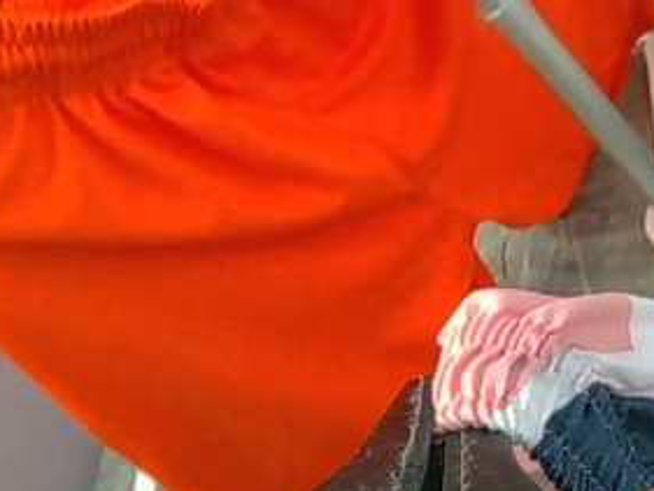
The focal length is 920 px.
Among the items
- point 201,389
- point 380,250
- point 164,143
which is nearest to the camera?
point 164,143

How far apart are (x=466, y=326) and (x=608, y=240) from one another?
0.58 m

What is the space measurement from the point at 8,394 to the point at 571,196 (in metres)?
0.64

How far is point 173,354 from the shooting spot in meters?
0.49

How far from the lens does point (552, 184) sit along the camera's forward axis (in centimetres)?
65.5

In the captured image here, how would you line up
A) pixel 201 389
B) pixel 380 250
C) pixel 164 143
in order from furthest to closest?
pixel 380 250, pixel 201 389, pixel 164 143

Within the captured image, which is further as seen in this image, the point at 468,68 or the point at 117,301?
the point at 468,68

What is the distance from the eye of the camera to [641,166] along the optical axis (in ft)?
1.91

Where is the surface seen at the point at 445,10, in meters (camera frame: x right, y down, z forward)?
(0.075, -0.146, 0.574)

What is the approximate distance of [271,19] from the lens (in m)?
0.50

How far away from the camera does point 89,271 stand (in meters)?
0.46

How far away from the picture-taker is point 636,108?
727mm

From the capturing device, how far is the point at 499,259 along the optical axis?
0.76 metres

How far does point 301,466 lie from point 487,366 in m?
0.44

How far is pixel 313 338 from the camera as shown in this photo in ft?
1.78

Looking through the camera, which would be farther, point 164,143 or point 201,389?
point 201,389

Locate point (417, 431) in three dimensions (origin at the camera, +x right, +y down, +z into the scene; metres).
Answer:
(0.012, 0.024, 0.116)

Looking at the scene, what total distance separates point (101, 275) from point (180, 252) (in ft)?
0.14

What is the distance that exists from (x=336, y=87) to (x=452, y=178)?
10.1cm

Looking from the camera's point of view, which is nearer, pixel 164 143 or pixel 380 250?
pixel 164 143

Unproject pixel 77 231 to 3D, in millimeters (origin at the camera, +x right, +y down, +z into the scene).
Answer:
(-113, -6, 447)

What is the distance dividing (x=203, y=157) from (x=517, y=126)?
242 mm

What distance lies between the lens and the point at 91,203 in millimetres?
448
